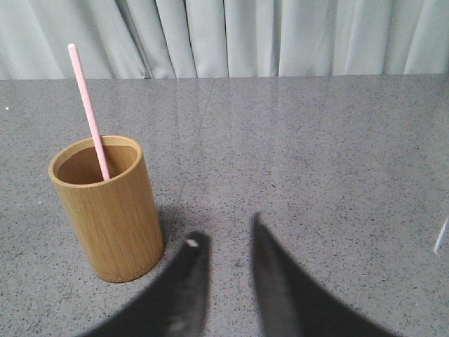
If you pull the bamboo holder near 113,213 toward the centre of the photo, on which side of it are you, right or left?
right

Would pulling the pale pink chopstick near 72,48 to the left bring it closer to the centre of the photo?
no

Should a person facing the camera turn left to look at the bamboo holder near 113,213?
no

